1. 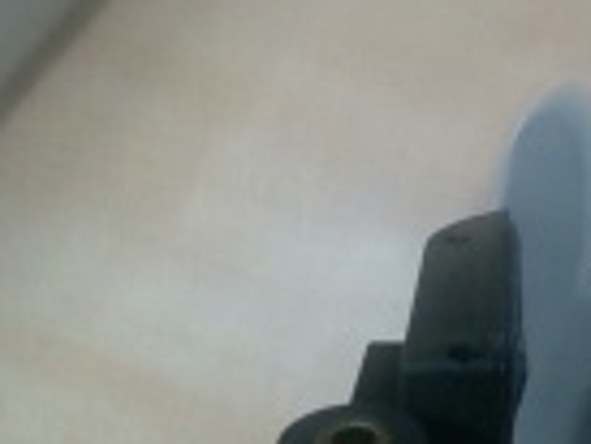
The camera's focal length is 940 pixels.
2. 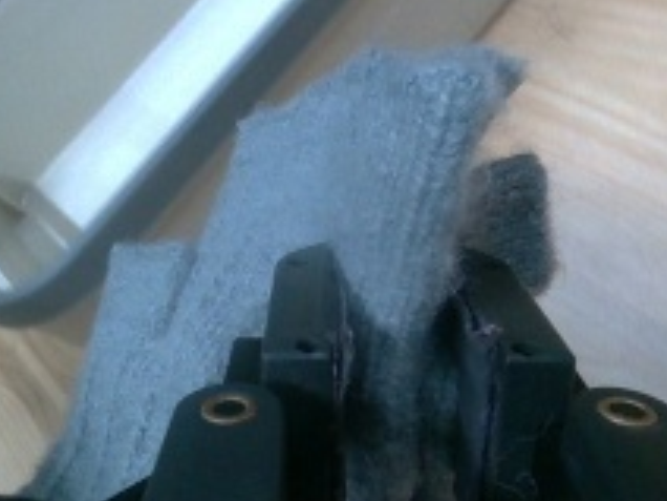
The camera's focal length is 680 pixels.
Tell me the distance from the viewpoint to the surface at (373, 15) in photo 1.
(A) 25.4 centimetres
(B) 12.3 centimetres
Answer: (A)
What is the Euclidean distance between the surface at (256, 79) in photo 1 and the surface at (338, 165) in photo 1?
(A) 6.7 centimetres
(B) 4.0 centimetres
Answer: (B)
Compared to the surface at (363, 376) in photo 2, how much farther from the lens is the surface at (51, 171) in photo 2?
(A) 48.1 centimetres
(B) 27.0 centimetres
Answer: (B)
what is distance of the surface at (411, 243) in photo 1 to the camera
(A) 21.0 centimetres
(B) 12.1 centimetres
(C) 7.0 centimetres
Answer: (A)
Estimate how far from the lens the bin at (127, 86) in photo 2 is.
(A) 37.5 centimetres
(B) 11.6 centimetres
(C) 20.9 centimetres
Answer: (A)
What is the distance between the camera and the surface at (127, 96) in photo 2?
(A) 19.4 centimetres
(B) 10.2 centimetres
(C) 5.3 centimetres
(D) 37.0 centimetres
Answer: (D)
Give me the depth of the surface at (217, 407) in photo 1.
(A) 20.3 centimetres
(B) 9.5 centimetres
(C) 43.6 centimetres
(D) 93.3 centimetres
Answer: (A)
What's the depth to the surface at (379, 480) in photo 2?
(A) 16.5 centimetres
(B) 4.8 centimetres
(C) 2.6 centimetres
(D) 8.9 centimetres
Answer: (D)
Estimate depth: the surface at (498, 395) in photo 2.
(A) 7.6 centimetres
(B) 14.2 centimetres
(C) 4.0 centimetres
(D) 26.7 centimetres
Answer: (A)
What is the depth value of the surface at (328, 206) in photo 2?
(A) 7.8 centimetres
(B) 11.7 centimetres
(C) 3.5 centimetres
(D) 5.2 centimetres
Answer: (B)
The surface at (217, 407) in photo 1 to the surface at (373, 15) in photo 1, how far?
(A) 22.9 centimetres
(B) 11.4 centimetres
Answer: (B)
